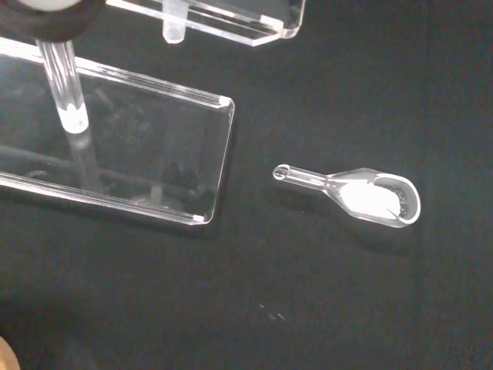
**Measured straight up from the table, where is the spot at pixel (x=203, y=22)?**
18.0 centimetres

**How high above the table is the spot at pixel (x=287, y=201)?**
0.0 centimetres

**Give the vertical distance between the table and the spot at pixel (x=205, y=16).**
18.2 centimetres

